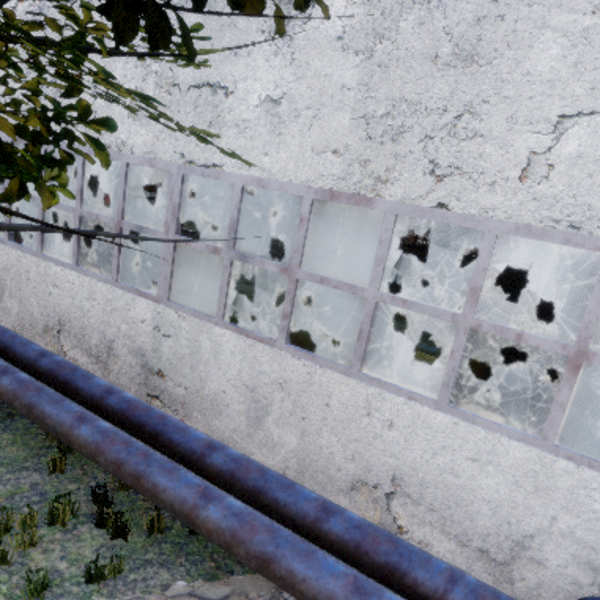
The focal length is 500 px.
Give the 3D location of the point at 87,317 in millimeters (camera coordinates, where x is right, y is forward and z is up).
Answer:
(-4425, 10419, -397)

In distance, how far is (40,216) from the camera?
36.4 ft

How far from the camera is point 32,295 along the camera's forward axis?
37.6ft

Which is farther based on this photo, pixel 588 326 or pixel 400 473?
pixel 400 473

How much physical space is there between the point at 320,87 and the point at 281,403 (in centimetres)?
464

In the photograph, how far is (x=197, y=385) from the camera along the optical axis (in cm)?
885

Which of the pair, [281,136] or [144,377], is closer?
[281,136]

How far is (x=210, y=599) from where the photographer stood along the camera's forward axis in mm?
6044

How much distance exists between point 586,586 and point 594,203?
437 cm

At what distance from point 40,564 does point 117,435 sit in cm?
185

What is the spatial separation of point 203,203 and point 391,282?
8929 millimetres

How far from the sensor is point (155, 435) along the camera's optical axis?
25.4ft

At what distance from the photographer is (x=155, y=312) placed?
9.30 metres

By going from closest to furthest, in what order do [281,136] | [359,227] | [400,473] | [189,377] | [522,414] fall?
[400,473]
[281,136]
[189,377]
[522,414]
[359,227]

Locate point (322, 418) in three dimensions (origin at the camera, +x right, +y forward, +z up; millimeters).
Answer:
(330, 7491, -1808)

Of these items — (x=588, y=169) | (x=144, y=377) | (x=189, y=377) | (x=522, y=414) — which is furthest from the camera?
(x=522, y=414)

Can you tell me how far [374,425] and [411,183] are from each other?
331cm

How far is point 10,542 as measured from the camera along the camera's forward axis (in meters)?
6.20

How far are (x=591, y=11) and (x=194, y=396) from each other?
298 inches

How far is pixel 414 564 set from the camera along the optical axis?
5.63m

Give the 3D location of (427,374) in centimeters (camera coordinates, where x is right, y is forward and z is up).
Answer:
(197, 774, -117)

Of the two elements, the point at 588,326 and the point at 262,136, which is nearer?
the point at 588,326

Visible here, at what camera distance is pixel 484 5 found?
602cm
